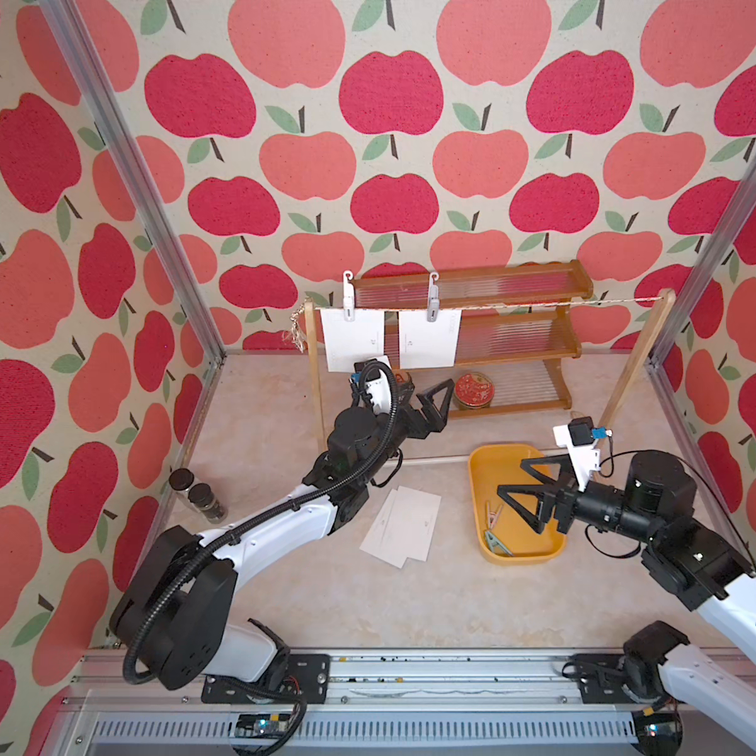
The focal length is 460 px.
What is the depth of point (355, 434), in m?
0.609
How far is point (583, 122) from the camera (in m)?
0.859
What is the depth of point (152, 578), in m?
0.449
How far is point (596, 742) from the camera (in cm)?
70.7
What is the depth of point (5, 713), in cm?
63.4
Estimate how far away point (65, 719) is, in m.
0.731
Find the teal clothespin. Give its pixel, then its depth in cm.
(492, 542), 88.7 cm
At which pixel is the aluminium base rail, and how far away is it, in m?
(377, 695), 0.742 m
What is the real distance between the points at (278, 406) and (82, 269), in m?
0.485
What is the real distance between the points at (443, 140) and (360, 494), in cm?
68.4
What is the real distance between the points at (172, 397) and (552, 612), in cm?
92.1
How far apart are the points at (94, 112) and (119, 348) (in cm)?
40.6
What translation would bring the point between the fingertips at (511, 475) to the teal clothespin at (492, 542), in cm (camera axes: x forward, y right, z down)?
20.2, 0.7, 16.3
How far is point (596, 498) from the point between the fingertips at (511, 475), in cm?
12.6
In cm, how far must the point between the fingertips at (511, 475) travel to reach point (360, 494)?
22.4
